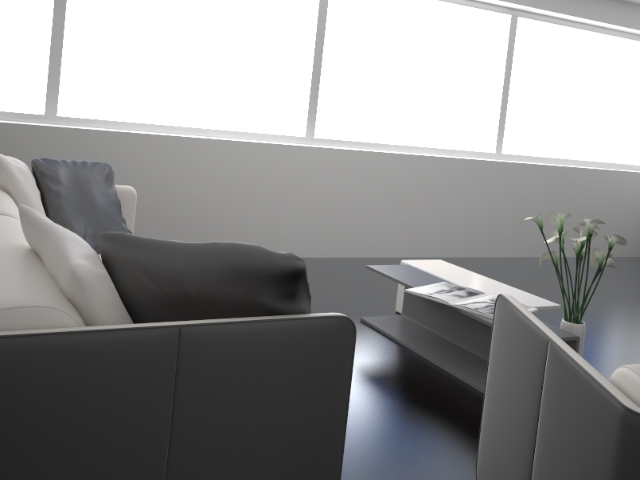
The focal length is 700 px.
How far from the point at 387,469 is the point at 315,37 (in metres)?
3.79

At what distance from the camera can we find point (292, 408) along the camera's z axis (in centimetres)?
175

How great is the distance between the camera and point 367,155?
5594 millimetres

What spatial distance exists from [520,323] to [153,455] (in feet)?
3.33

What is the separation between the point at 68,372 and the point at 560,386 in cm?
109

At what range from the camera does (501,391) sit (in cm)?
209

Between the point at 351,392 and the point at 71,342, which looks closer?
the point at 71,342

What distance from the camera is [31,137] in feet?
14.7

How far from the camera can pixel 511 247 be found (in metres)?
6.46

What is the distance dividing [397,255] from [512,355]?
3.91 metres

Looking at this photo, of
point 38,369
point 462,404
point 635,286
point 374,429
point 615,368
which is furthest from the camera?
point 635,286

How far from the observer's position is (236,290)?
1713 millimetres

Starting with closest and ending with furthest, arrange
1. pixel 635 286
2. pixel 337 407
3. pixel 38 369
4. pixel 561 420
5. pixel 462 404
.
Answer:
pixel 38 369
pixel 561 420
pixel 337 407
pixel 462 404
pixel 635 286

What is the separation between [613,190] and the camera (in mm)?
6907

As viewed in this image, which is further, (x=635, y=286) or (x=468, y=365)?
(x=635, y=286)

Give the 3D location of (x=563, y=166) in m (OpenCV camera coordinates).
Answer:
(2.30, -0.69, 6.55)

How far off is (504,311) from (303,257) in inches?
137

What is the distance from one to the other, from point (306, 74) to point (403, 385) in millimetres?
3103

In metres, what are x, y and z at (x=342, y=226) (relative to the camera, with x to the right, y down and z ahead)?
(0.18, -0.11, 5.63)

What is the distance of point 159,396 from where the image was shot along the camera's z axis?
158 cm

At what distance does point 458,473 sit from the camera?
2466 mm

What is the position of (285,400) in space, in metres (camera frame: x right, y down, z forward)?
(-0.08, 0.38, 1.74)

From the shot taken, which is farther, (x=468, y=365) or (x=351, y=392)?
(x=468, y=365)
